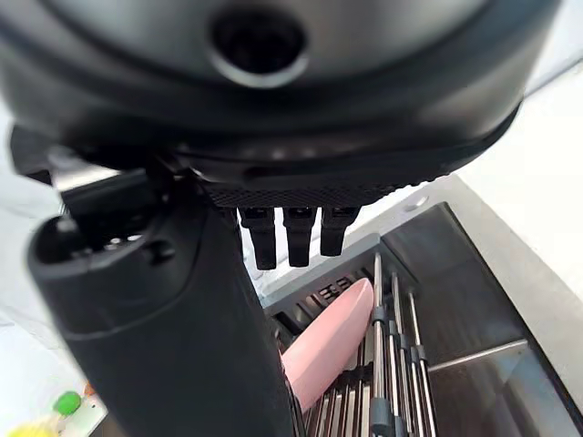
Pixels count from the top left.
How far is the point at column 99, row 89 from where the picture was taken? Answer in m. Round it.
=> roughly 0.04 m
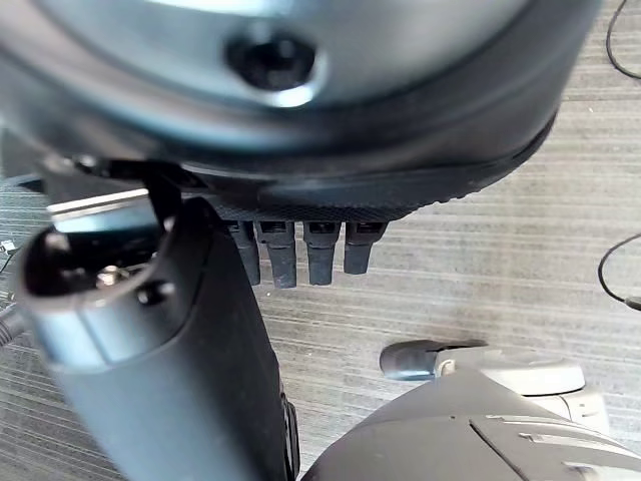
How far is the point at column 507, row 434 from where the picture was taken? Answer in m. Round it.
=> roughly 0.15 m
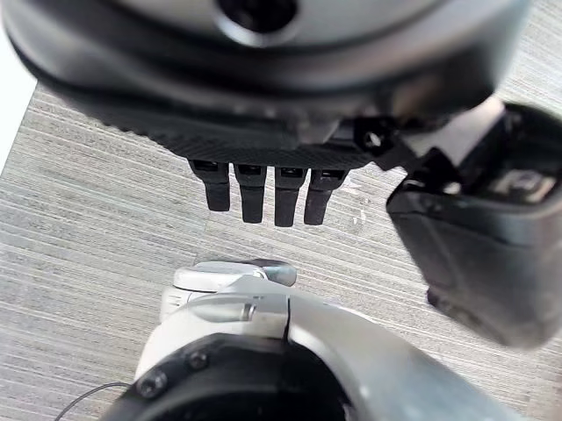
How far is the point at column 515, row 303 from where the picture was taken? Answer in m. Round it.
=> roughly 0.09 m
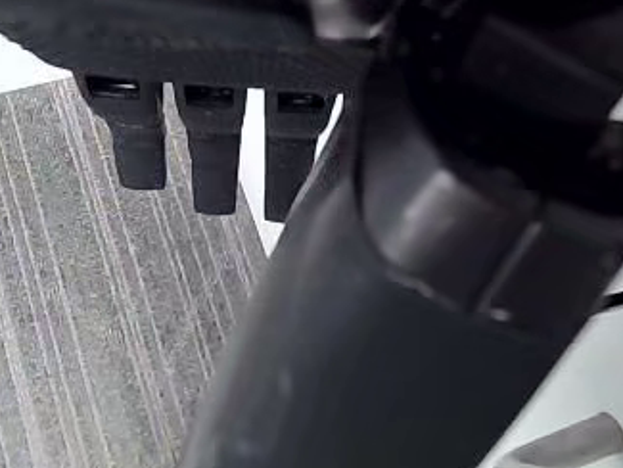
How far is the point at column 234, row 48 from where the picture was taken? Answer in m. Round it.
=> roughly 0.06 m
